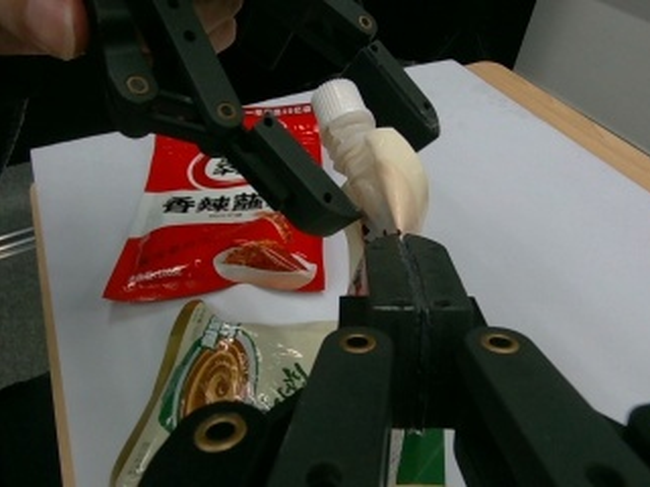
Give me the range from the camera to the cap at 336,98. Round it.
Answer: 14 centimeters
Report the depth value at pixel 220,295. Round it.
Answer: 32 centimeters
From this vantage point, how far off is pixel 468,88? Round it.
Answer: 53 centimeters
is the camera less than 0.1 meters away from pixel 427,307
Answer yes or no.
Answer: yes
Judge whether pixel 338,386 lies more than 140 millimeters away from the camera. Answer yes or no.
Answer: no
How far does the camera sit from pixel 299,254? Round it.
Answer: 32 centimeters
